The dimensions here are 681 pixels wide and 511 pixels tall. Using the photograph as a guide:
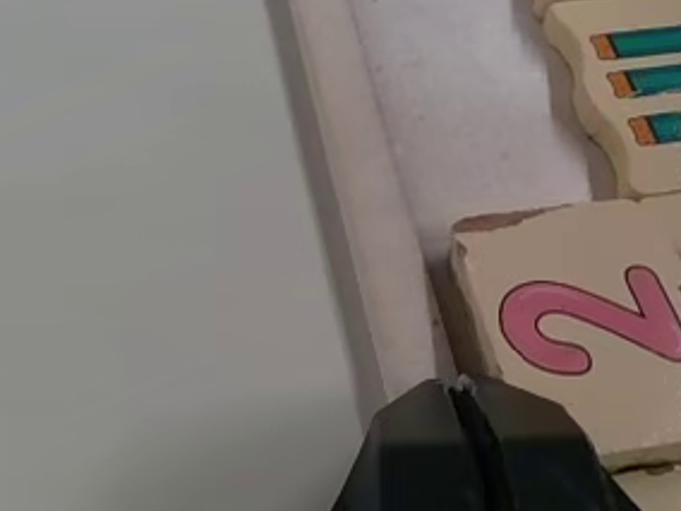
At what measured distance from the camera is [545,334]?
11.1 centimetres

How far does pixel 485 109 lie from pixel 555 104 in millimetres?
10

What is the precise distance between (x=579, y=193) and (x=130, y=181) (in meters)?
0.060

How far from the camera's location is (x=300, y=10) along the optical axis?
5.58 inches

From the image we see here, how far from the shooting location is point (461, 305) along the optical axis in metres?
0.115

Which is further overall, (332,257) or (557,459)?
(332,257)

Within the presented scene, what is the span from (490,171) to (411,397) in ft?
0.146

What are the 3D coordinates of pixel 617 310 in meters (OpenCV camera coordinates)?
(0.034, 0.007, 0.114)

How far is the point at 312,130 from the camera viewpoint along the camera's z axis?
131mm

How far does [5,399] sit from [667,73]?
9.9 centimetres

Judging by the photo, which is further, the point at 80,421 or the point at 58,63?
the point at 58,63

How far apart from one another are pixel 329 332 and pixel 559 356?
2.8 centimetres

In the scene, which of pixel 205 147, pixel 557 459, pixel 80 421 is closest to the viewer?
pixel 557 459

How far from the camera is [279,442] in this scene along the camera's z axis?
0.108m

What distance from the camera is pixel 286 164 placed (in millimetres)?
128

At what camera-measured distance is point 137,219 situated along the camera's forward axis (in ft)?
0.403

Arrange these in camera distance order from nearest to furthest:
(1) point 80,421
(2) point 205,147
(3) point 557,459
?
(3) point 557,459, (1) point 80,421, (2) point 205,147

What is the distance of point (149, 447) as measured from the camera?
107 millimetres

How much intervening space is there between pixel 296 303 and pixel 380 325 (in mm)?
11

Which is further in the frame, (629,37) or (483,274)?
(629,37)

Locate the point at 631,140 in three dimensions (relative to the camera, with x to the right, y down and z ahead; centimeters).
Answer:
(4.0, -1.6, 12.8)

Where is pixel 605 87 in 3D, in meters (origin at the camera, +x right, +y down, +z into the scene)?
(0.037, -0.024, 0.132)

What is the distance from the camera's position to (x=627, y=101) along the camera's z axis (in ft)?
0.431
